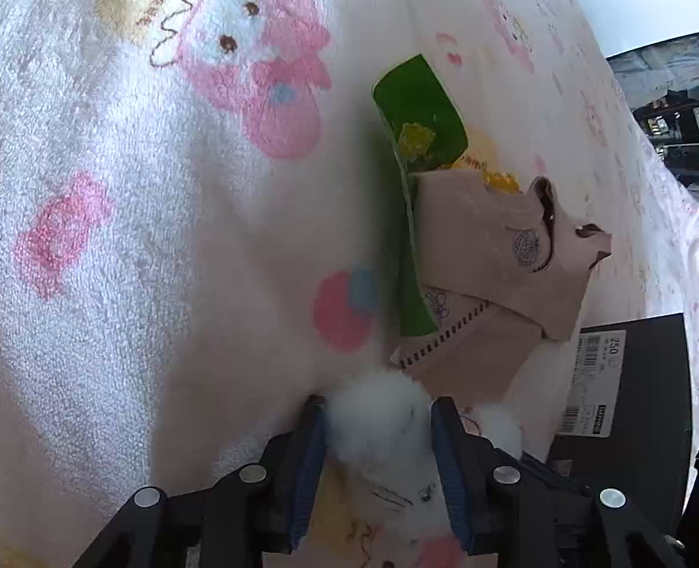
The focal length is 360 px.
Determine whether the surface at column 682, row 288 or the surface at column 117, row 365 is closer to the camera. surface at column 117, row 365
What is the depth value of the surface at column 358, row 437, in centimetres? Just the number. 10.5
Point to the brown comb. No brown comb visible.
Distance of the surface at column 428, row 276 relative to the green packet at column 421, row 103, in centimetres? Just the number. 6.9
